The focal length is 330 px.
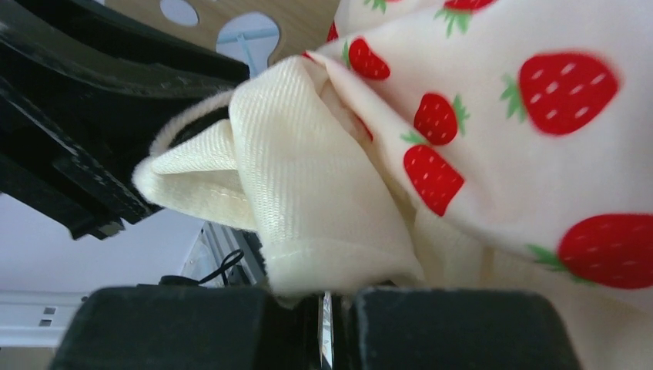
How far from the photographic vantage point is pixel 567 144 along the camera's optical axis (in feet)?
0.333

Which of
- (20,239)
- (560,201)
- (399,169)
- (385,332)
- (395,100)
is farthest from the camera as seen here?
(20,239)

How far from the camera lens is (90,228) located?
132 mm

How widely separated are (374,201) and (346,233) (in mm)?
17

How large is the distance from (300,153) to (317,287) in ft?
0.147

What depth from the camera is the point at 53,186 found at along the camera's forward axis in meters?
0.114

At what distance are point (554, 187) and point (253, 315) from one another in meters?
0.105

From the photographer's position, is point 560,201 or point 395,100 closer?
point 560,201

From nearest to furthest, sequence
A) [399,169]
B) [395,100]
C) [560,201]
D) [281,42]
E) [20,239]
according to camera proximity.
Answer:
[560,201]
[399,169]
[395,100]
[281,42]
[20,239]

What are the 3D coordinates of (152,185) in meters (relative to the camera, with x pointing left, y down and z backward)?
(0.066, -0.001, -0.122)

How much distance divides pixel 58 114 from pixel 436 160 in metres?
0.124

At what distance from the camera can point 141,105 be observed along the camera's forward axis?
0.408 feet

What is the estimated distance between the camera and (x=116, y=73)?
0.350 ft

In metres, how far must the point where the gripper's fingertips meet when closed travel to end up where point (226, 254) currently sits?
0.463

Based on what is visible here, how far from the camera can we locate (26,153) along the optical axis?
0.346ft

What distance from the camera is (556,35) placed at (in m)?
0.105

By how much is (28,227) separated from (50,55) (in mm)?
631

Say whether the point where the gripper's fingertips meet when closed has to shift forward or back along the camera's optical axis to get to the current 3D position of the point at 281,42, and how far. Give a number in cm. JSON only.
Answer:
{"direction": "forward", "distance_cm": 5.9}

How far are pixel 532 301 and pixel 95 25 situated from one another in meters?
0.166

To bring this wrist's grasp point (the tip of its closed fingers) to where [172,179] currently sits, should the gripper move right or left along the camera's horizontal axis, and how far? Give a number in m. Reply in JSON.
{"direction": "left", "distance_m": 0.058}

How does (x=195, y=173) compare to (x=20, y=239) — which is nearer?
(x=195, y=173)

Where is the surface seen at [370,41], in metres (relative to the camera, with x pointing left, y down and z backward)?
(-0.018, -0.067, -0.150)

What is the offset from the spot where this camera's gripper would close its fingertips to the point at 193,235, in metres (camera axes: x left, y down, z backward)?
(0.285, 0.080, -0.548)

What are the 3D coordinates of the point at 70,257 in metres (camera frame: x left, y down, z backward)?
(0.470, 0.125, -0.596)

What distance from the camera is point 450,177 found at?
4.56 inches

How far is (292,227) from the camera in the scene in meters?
0.093

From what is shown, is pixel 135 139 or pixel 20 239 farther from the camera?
pixel 20 239
